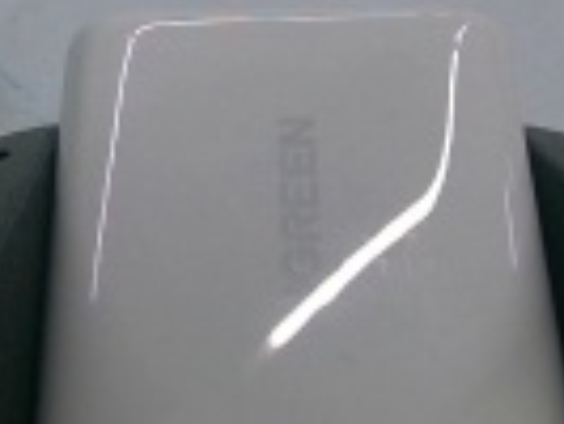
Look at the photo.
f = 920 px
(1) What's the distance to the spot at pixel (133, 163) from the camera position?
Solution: About 8.7 cm
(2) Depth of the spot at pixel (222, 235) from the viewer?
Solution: About 8.4 cm
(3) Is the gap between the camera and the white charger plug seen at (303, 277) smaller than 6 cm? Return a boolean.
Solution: False
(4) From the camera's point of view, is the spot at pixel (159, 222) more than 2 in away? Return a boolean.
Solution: True
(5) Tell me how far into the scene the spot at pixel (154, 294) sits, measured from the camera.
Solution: About 8.2 cm
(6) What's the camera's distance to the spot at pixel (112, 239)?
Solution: About 8.4 cm
